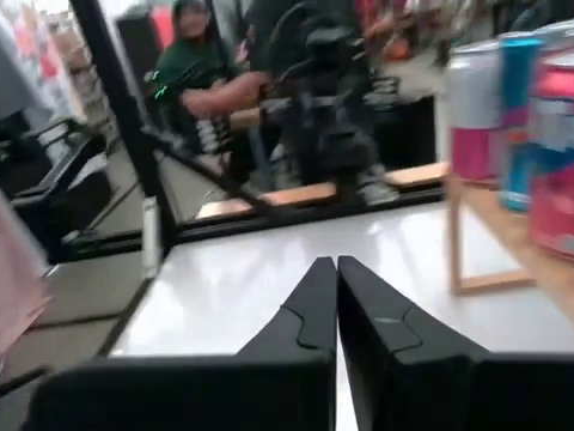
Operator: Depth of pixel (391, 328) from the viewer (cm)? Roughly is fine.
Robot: Looks like 7 centimeters.
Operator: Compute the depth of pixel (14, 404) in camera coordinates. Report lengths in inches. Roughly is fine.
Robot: Depth: 63 inches.
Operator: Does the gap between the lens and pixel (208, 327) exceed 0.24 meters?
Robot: yes
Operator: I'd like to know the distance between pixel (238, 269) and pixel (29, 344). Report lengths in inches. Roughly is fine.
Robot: My estimate is 74 inches.
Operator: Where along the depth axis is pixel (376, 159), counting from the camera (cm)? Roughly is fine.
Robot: About 68 centimeters.
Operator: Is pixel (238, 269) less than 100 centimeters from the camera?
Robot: yes
